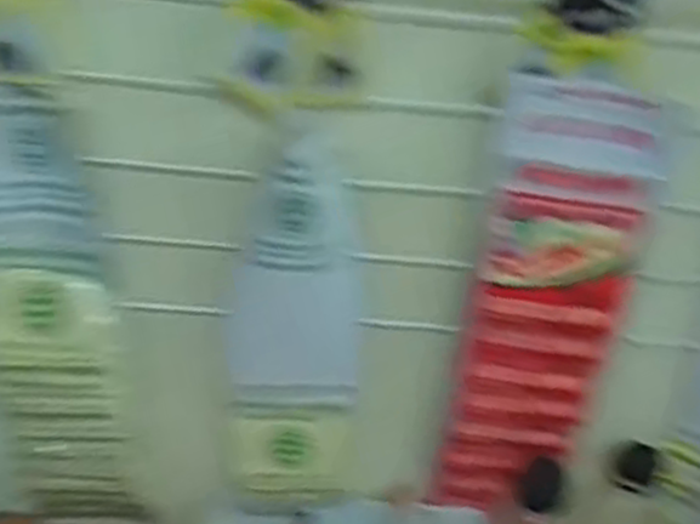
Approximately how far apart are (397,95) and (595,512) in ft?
1.248

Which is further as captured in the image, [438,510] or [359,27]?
[438,510]

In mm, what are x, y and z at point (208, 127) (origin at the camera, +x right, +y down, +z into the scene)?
(-108, -103, 763)

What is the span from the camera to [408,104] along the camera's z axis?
24.03 inches

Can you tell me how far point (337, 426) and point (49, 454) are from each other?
0.215 metres

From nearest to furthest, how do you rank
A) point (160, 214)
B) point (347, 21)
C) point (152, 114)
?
point (347, 21) < point (160, 214) < point (152, 114)

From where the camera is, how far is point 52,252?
0.675m

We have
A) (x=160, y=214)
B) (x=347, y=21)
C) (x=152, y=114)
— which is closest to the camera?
(x=347, y=21)

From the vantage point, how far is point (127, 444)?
0.728 m

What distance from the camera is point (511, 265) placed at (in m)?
0.654

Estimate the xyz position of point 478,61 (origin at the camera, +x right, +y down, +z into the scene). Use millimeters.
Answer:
(78, -121, 582)

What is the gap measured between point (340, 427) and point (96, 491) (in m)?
0.196

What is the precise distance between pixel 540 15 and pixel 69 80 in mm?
287

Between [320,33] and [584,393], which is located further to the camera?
[584,393]

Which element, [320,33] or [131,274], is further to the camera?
[131,274]

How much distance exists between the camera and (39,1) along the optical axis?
1.921 ft

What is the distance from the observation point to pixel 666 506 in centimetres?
77.9

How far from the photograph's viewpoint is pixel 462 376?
2.335 ft

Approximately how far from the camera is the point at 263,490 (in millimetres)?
762

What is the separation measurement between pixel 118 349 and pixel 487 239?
27.2cm

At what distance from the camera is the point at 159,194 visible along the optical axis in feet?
2.195

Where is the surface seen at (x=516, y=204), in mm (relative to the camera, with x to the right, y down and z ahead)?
(109, -38, 632)

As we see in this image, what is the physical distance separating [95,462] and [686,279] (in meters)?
0.458
